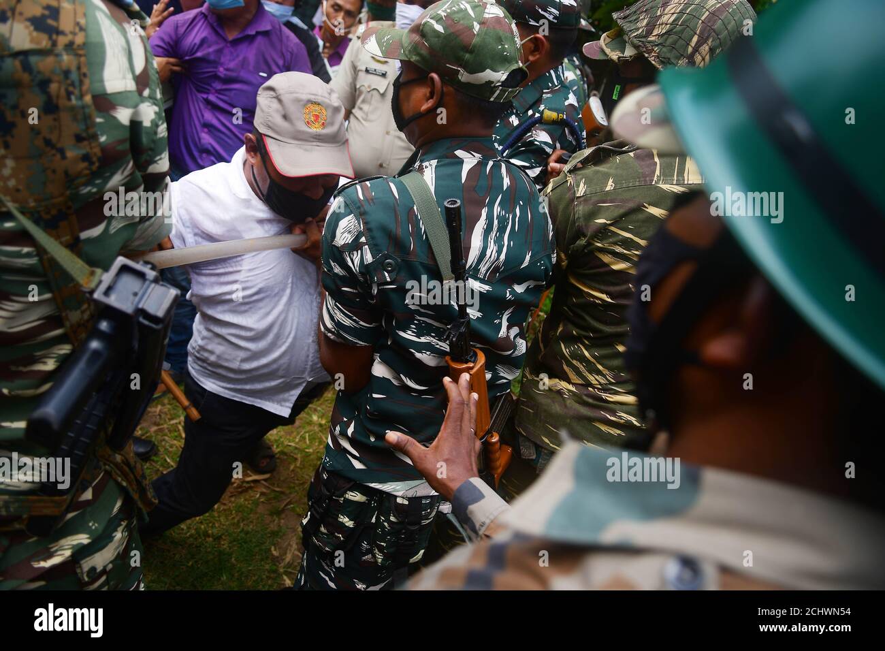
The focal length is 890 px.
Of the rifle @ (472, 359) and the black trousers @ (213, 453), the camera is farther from the black trousers.
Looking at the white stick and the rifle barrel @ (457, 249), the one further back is the white stick.
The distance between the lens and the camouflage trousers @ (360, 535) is 7 feet.
